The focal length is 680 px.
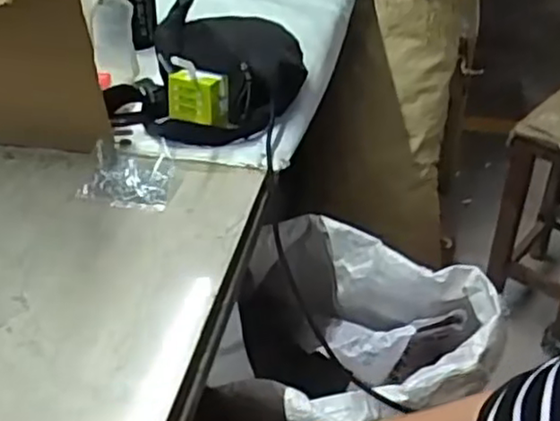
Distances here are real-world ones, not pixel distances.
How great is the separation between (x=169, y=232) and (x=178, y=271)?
61mm

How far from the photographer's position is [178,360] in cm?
50.4

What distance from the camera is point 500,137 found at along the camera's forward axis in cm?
246.2

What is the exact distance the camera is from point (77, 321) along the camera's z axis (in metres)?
0.536

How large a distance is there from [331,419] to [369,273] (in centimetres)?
18.8

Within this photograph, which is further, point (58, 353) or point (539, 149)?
point (539, 149)

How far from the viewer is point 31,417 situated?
0.466 meters

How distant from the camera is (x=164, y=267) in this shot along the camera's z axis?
1.934 feet

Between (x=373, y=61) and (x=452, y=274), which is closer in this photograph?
(x=452, y=274)

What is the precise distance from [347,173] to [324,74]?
0.693 metres

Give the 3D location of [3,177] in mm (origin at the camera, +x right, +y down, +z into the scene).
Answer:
(-281, -34, 715)

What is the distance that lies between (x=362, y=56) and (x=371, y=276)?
1079mm

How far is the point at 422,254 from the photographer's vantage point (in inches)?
70.04

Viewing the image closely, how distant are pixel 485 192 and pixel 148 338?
6.196ft

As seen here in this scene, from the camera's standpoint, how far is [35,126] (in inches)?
31.21

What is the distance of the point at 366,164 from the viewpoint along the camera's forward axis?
1.690 metres

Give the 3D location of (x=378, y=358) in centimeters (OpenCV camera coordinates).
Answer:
(10.0, 15.0, 69.0)

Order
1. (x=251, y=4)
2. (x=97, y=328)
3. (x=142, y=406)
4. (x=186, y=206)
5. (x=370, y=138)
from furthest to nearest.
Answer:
(x=370, y=138) > (x=251, y=4) > (x=186, y=206) > (x=97, y=328) > (x=142, y=406)

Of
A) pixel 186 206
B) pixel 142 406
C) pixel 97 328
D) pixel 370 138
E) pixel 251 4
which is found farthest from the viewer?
pixel 370 138

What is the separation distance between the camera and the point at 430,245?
178.1 centimetres

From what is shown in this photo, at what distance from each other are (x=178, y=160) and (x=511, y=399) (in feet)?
1.519

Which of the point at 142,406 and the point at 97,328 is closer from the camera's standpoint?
the point at 142,406

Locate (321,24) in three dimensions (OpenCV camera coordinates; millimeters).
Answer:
(68, -308, 1128)
